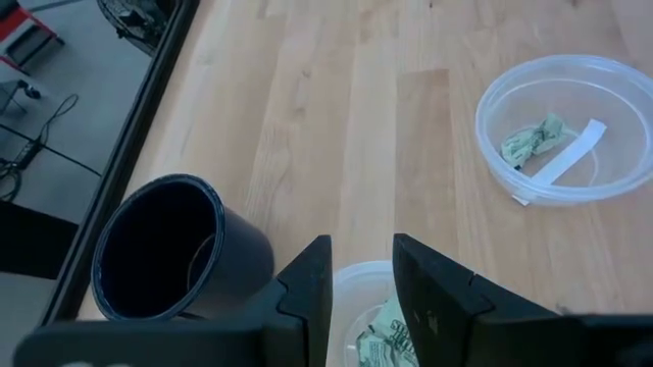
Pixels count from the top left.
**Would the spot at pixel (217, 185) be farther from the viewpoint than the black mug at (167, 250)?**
yep

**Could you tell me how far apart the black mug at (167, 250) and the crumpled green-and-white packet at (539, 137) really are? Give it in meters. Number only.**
0.308

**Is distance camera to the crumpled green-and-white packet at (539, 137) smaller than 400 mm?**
yep

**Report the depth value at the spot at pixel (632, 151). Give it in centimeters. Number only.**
21.0

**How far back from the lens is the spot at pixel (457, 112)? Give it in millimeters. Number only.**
294

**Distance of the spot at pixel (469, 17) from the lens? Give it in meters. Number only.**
0.339

